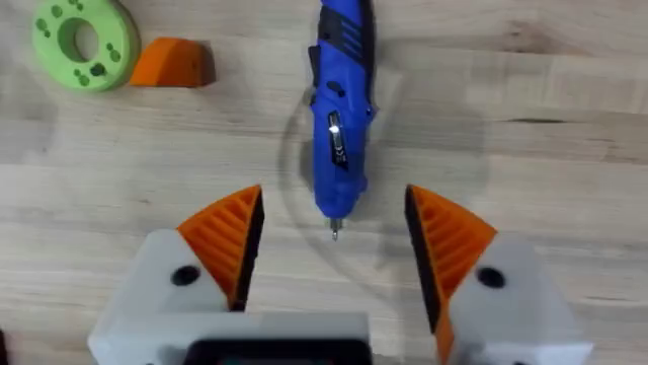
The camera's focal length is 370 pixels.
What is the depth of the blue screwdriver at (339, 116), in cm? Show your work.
Real span ≈ 5.1 cm
Edge pixels: (313, 117), (372, 116)
Span in the image = √((372 − 313)² + (117 − 116)²) = 59 px
Depth = focal length × real span ÷ span in the image = 370 × 5.1 ÷ 59 = 32.0 cm
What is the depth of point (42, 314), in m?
0.421
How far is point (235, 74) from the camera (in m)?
0.346
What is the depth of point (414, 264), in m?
0.377
